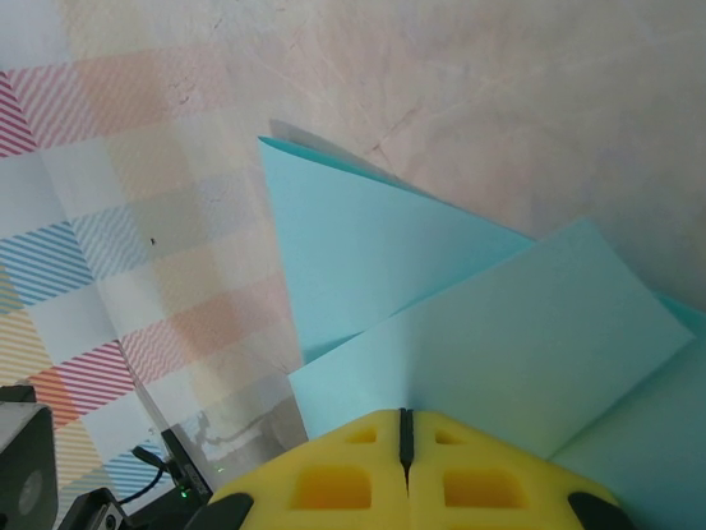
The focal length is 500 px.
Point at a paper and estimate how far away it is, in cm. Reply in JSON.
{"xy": [534, 344], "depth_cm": 6.3}
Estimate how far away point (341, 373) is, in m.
0.104
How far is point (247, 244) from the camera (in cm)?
13.2
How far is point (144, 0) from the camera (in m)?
0.124
